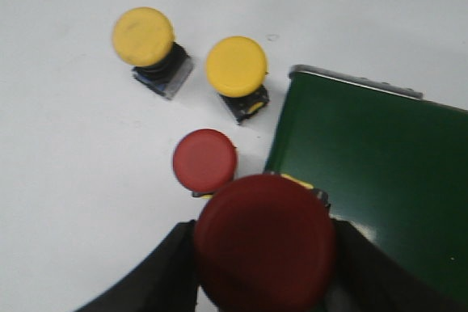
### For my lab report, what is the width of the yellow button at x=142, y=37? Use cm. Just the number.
3.7

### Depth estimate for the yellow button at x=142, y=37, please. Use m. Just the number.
0.244

